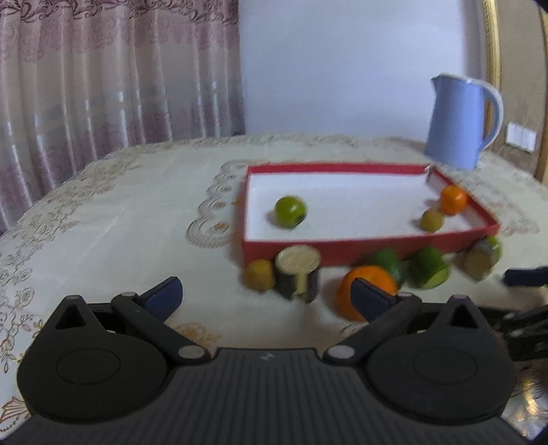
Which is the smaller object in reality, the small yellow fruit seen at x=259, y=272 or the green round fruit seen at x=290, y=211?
the small yellow fruit
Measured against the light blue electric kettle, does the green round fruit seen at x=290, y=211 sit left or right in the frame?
left
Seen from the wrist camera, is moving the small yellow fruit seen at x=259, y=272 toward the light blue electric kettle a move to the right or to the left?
right
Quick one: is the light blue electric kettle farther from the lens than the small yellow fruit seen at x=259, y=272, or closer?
farther
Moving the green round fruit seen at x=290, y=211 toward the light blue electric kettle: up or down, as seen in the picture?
up
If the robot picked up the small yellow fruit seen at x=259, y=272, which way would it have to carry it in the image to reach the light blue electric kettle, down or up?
up
